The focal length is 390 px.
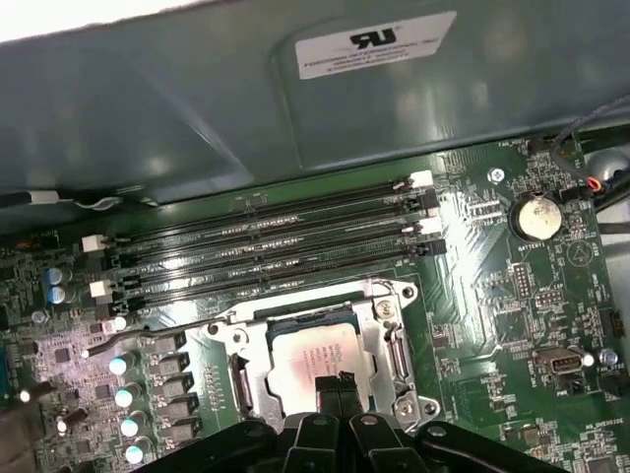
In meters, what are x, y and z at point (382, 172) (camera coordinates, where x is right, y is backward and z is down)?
(0.033, -0.184, -0.032)

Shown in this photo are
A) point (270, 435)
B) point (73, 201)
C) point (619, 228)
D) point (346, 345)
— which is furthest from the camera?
point (619, 228)

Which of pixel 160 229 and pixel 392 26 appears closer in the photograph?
pixel 392 26

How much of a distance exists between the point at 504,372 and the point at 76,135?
195 mm

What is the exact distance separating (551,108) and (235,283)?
15.3 cm

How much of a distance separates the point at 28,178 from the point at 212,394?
12.0cm

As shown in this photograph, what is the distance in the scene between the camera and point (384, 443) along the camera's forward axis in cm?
9.8

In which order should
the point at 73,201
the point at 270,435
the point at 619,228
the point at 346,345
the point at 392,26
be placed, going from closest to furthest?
the point at 392,26 → the point at 270,435 → the point at 73,201 → the point at 346,345 → the point at 619,228

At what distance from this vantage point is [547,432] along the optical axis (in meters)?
0.183

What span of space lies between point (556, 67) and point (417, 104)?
0.039 m

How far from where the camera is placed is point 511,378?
18.4 cm

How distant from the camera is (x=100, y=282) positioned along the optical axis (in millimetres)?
168

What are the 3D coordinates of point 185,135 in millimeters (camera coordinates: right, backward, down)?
(-36, -108, -29)

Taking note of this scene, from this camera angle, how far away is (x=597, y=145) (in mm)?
202

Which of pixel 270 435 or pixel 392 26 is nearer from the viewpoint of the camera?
pixel 392 26

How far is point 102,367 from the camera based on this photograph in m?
0.187

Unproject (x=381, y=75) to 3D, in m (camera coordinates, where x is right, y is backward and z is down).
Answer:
(0.016, -0.091, -0.039)

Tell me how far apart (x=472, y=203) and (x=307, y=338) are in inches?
3.95

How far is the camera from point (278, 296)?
184 mm

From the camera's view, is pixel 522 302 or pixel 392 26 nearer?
pixel 392 26

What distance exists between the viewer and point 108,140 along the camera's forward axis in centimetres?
10.1

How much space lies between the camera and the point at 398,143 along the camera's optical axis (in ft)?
0.542

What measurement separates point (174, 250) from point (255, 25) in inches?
5.58
